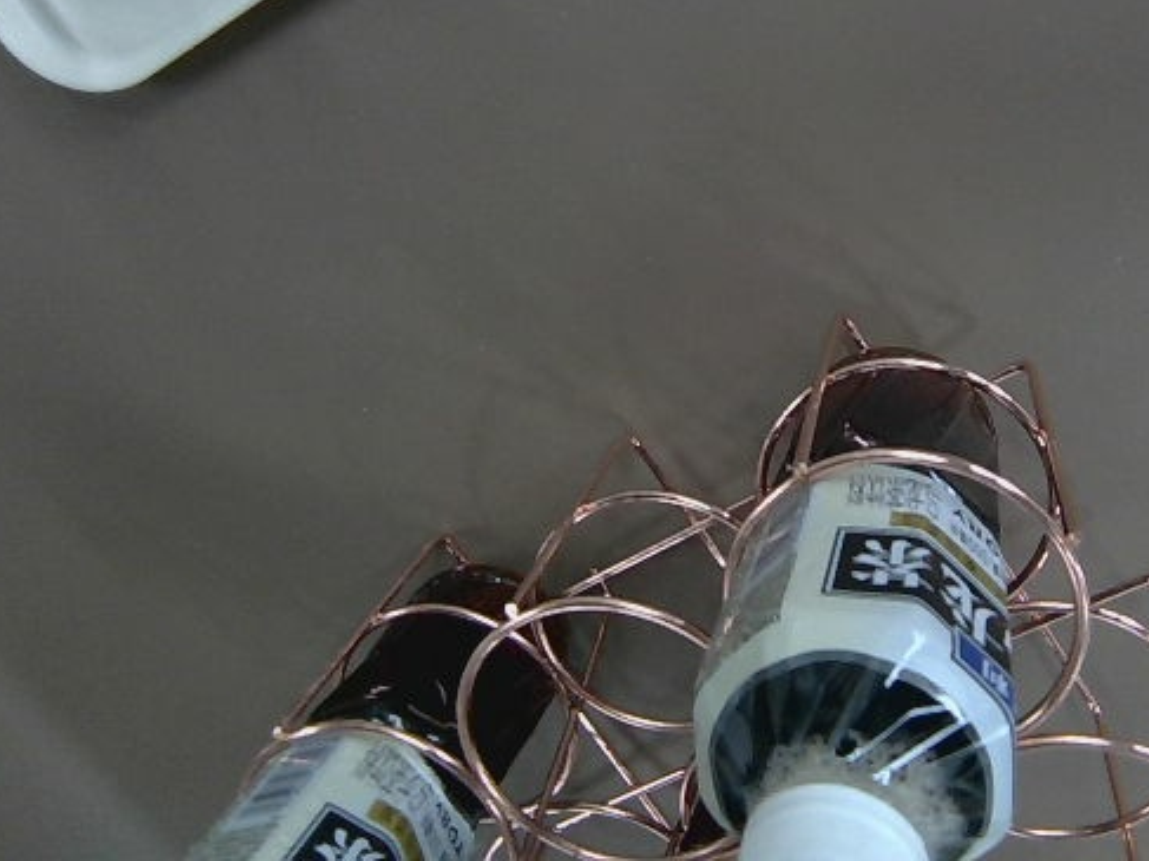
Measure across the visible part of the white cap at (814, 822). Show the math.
Real size ~ 2.6 cm
Endpoints: (749, 822), (909, 822)
Apparent size = 909 - 749 = 160 px
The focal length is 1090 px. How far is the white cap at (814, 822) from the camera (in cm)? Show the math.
Distance from the camera = focal length * real size / apparent size = 1090 * 2.6 / 160 = 17.7 cm
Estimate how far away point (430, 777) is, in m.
0.32
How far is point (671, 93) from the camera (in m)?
0.35
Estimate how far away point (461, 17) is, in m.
0.35
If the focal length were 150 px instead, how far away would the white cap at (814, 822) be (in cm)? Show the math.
Distance from the camera = focal length * real size / apparent size = 150 * 2.6 / 160 = 2.4 cm
